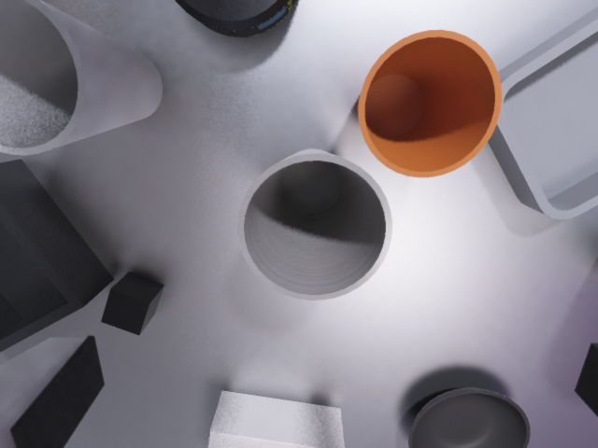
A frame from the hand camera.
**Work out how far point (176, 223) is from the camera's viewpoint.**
Around 11.3in.

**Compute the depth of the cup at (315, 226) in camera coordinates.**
Around 10.1in.

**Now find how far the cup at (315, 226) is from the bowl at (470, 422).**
approx 9.4in

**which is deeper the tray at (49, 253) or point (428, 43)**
The tray at (49, 253) is farther.

